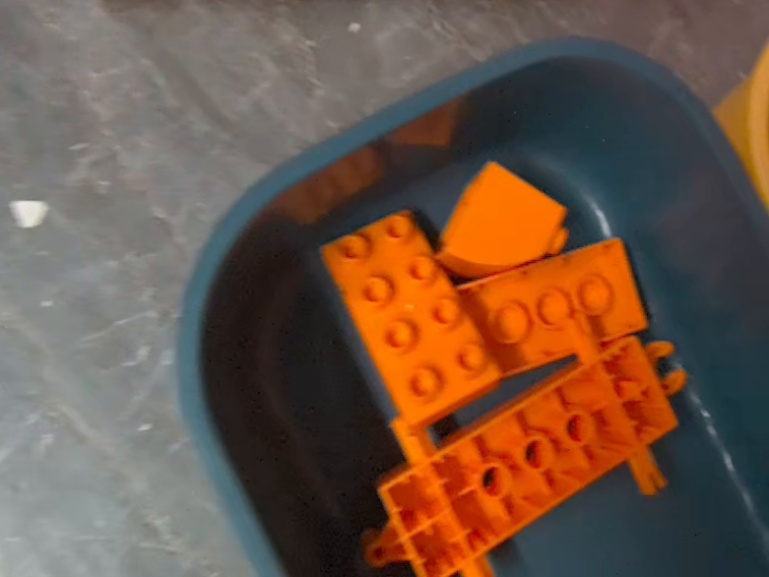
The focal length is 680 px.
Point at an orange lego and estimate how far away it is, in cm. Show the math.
Location: (506, 226)
Opposite edges: (476, 277), (533, 187)
Span in the image = √((533 − 476)² + (277 − 187)²) = 107 px
True span ≈ 3.2 cm
Depth = focal length × true span ÷ span in the image = 680 × 3.2 ÷ 107 = 20.3 cm
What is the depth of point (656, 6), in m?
0.277
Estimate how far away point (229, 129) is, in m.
0.233
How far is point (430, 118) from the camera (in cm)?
18.6
